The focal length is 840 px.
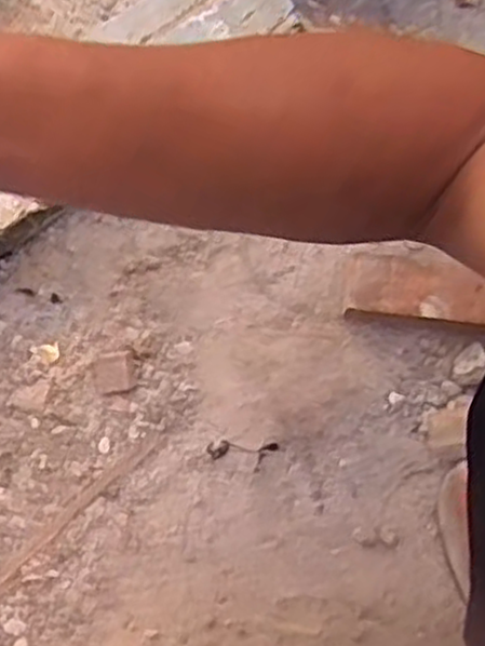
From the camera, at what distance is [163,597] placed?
0.679 metres

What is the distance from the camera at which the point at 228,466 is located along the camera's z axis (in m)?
0.699

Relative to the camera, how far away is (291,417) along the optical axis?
27.43 inches

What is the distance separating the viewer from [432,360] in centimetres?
72.3

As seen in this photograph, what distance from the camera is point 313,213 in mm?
353

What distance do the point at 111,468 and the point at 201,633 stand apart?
0.149 meters

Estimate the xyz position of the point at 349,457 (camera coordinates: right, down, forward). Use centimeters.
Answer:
(8.7, 11.0, 70.4)

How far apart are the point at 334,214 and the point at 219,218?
51 millimetres

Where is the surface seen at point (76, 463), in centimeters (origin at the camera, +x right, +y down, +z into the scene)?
(-14.0, 11.8, 70.3)

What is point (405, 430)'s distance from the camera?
2.349 feet

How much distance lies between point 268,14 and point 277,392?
321 mm

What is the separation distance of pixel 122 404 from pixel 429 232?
1.303ft

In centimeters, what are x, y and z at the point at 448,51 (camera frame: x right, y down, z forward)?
(8.1, -10.7, 33.4)

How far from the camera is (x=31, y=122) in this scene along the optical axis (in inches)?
10.31

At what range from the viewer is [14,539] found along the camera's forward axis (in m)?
0.693

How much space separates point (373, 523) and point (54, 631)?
27.2 centimetres

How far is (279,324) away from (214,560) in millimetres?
199

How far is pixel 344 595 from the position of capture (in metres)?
0.693
